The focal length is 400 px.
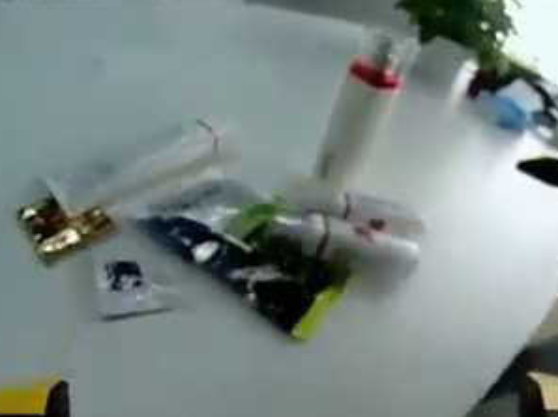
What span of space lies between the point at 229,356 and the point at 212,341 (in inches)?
0.55

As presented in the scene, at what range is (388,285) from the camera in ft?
1.001

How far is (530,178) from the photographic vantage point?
630mm

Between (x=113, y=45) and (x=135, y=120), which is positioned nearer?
(x=135, y=120)

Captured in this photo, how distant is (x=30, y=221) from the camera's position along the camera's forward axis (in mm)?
251

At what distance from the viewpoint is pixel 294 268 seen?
0.940ft

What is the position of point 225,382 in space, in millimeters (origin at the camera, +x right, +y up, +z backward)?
(-30, -97, -206)

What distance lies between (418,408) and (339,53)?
855mm

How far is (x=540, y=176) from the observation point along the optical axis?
0.254 m

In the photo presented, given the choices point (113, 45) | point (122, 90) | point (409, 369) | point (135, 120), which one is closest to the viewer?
point (409, 369)

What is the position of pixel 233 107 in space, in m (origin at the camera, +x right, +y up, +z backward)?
(-0.057, 0.127, -0.486)

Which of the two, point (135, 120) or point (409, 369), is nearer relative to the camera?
point (409, 369)

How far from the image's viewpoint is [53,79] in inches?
17.10

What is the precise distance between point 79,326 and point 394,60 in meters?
0.305

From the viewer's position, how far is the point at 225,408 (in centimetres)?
19.2

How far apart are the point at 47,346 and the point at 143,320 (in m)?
0.061

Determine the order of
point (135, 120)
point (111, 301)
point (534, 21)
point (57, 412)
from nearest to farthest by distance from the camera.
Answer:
point (57, 412) < point (111, 301) < point (135, 120) < point (534, 21)

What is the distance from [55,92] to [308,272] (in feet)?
1.200

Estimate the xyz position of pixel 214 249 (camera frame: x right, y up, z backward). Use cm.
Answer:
(-4.6, -2.9, -27.9)

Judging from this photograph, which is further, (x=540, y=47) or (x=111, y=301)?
(x=540, y=47)

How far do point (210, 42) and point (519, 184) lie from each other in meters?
0.617

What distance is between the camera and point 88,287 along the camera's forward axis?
22.8 centimetres

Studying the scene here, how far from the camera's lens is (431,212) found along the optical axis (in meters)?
0.415
